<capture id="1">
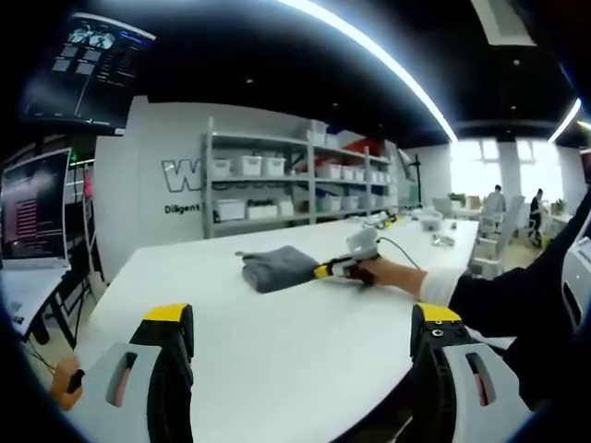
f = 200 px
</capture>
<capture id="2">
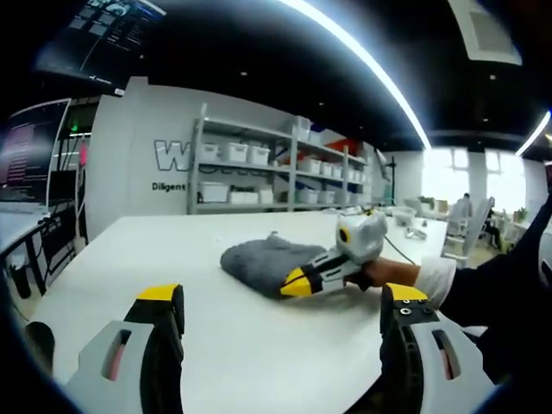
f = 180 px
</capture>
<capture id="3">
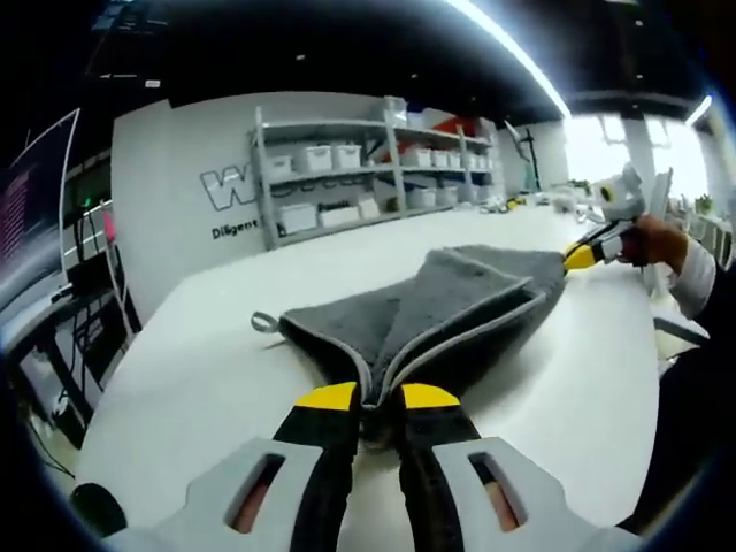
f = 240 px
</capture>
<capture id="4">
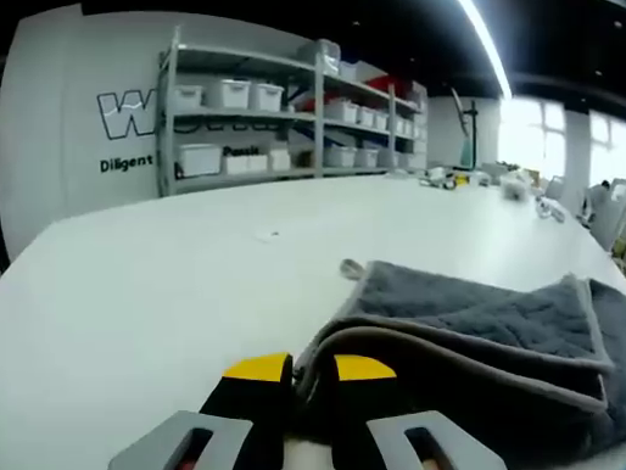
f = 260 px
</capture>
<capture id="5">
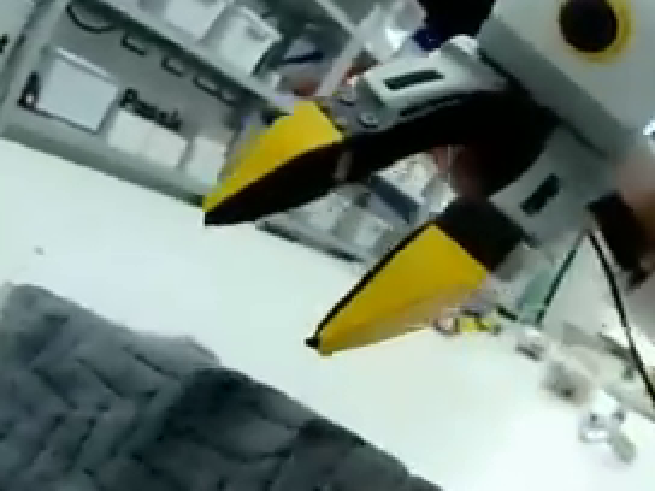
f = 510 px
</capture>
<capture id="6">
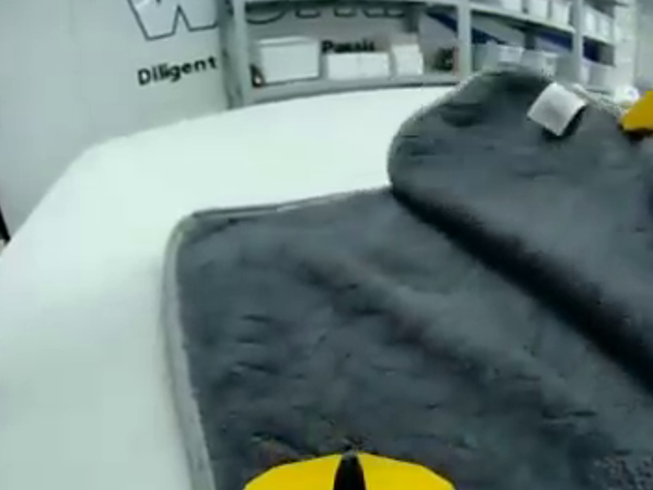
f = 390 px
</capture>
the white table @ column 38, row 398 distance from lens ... 14.9 centimeters
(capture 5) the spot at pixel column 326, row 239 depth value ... 335.1 centimeters
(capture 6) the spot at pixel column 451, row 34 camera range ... 289.3 centimeters
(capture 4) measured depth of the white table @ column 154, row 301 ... 20.2 centimeters
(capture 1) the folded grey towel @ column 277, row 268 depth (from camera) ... 50.4 centimeters
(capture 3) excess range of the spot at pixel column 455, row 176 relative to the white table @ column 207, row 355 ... 385.6 centimeters
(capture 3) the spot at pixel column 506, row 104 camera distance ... 358.6 centimeters
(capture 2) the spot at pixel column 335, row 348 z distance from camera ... 17.1 centimeters
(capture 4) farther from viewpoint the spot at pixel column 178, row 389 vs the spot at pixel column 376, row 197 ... the spot at pixel column 376, row 197
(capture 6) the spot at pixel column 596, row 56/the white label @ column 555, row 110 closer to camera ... the white label @ column 555, row 110
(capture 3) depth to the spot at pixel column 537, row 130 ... 411.6 centimeters
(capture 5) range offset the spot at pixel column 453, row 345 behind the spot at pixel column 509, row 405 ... 32.3 centimeters
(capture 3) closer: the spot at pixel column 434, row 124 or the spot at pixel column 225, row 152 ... the spot at pixel column 225, row 152
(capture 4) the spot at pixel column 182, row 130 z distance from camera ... 218.0 centimeters
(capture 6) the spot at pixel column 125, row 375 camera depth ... 16.3 centimeters
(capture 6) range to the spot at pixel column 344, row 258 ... 23.0 centimeters
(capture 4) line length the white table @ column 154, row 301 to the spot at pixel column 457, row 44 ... 472.8 centimeters
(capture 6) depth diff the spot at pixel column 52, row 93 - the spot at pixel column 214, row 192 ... 152.6 centimeters
